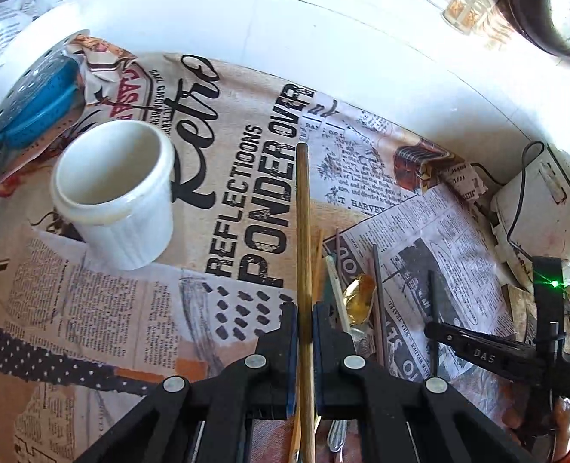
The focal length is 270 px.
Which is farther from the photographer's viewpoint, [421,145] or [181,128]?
[421,145]

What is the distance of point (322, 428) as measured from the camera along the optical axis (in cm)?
17.0

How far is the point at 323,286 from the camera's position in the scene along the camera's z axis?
234 millimetres

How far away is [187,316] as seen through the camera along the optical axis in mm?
194

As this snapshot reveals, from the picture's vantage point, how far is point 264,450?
152 mm

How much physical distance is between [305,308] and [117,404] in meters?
0.17

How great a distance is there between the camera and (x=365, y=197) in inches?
12.58

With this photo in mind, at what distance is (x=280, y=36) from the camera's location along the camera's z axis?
274 millimetres

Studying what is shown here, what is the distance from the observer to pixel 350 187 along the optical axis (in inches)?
12.62

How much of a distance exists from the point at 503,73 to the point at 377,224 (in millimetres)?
327

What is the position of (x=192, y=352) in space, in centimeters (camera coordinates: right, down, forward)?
(-7.3, 9.2, 18.0)

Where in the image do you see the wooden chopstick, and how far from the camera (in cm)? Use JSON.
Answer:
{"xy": [303, 234], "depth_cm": 13.5}

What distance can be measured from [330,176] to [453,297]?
8.81 inches

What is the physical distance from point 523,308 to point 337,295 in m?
0.37

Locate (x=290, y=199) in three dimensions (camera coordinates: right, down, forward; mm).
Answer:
(6, -35, 283)

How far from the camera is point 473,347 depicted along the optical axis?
150 mm

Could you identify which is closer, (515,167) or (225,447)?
(225,447)

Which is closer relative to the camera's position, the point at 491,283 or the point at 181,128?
the point at 181,128

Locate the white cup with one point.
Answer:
(115, 195)
